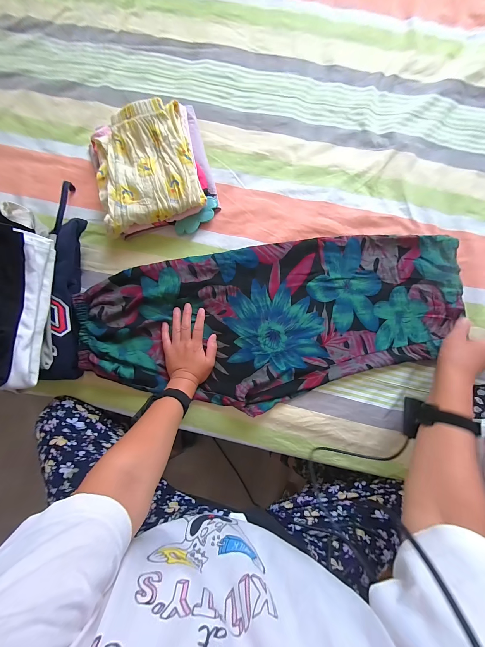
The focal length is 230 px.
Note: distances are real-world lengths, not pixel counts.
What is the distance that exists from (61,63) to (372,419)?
1.096 metres

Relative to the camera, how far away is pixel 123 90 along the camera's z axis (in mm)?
553

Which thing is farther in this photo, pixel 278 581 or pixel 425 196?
pixel 425 196

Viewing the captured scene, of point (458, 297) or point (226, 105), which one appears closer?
point (458, 297)

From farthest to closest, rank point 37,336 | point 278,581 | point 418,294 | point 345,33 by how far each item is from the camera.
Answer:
point 345,33 → point 418,294 → point 37,336 → point 278,581

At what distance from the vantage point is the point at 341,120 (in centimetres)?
51.6

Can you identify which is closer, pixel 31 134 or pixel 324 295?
pixel 324 295

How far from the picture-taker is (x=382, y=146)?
1.647ft

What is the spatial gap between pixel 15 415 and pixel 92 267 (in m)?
1.258

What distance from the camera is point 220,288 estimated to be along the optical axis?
503 millimetres

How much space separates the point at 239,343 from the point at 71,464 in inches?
15.78

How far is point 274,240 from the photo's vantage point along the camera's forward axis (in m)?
0.510

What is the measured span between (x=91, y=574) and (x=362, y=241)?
0.608m

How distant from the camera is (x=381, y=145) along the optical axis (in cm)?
50.2

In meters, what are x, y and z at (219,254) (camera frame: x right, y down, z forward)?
(-0.050, -0.151, 0.508)

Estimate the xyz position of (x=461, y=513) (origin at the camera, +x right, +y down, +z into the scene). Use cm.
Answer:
(26.4, 22.8, 28.0)

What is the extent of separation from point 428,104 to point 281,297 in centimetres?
52.4

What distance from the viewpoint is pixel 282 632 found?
0.648ft

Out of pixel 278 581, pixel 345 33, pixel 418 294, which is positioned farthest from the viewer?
pixel 345 33

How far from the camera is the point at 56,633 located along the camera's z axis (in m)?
0.158

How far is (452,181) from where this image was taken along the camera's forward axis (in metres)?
0.494

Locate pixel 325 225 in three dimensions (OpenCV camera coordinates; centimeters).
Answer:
(17.7, -20.9, 49.7)

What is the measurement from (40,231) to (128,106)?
300 mm
